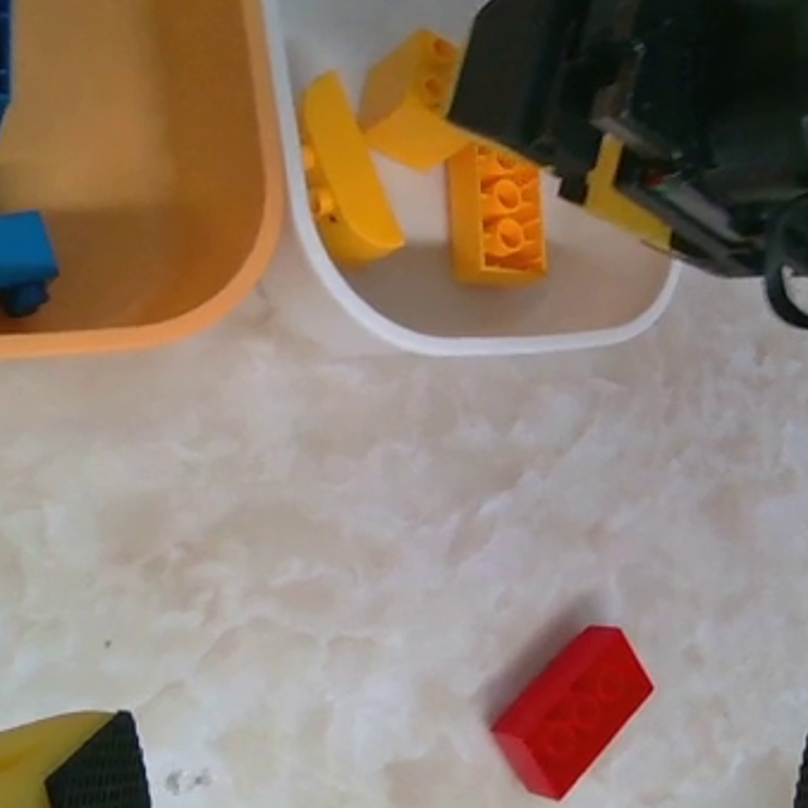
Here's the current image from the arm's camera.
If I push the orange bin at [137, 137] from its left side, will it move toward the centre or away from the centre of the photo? Toward the centre
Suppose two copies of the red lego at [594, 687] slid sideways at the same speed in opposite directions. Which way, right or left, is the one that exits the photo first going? Right
